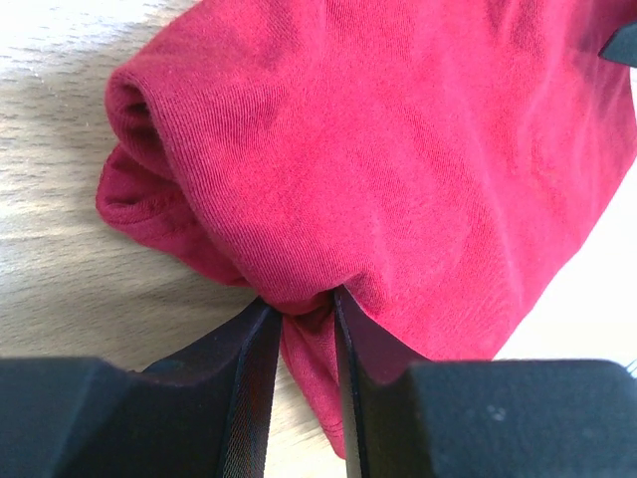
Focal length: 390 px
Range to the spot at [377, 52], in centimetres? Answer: 13.0cm.
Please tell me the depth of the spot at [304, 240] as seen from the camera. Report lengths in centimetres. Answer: 11.9cm.
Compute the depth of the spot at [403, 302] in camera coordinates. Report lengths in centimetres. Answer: 16.3cm.
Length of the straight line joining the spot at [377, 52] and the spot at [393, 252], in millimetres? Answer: 71mm.
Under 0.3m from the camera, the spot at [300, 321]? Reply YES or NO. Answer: YES.
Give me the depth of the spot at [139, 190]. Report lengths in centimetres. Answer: 10.9cm.
